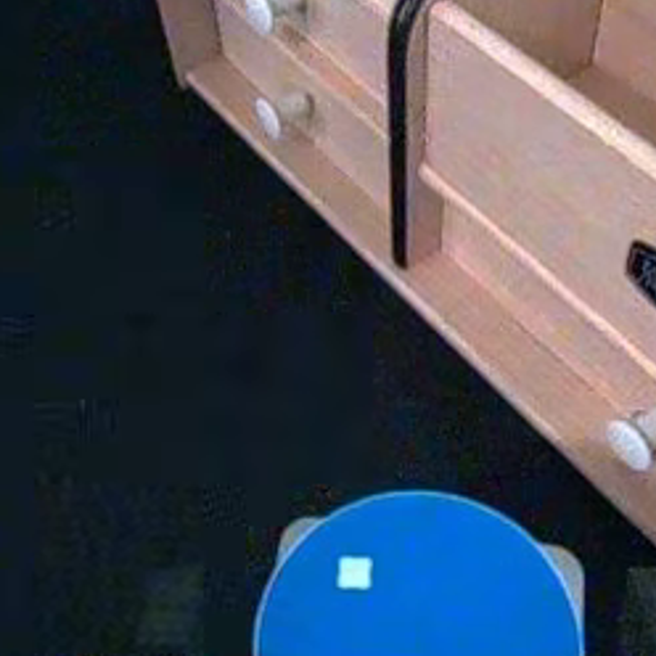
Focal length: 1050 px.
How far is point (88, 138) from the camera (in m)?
0.33
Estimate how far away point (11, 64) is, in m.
0.35
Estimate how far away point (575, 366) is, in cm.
25.4
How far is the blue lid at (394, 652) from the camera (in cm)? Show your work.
Actual size ~ 5.3 cm
Edges: (255, 652), (583, 652)
Size in the image = 583 - 255 = 328 px
Depth = focal length * actual size / size in the image = 1050 * 5.3 / 328 = 17.0 cm
